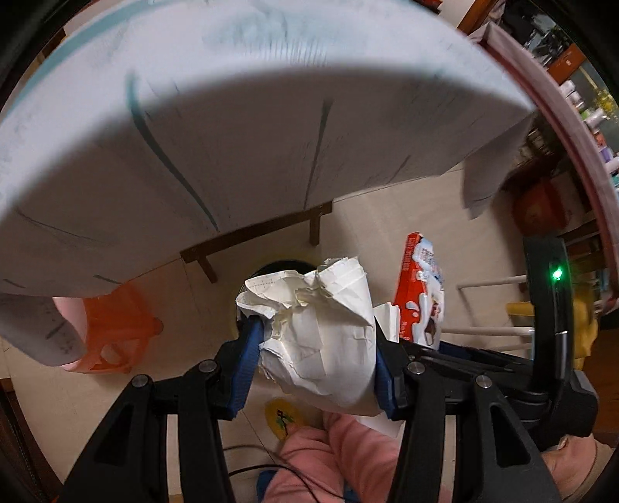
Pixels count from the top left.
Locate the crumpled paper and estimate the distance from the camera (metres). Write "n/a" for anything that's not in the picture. (325, 341), 0.089 m
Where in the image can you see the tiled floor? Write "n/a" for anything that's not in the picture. (387, 217)
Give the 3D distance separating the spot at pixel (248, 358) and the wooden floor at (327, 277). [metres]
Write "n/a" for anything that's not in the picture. n/a
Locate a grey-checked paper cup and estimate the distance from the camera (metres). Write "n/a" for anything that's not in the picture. n/a
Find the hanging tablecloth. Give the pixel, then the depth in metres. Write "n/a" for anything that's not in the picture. (232, 136), 0.099 m
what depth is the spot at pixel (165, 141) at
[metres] 0.081
